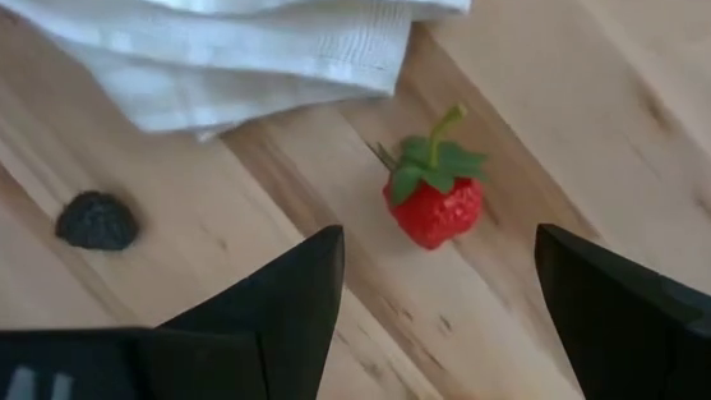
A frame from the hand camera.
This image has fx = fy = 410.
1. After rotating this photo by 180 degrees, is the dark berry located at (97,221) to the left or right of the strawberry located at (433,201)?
right
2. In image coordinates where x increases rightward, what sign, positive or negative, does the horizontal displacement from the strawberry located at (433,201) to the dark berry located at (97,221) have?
negative
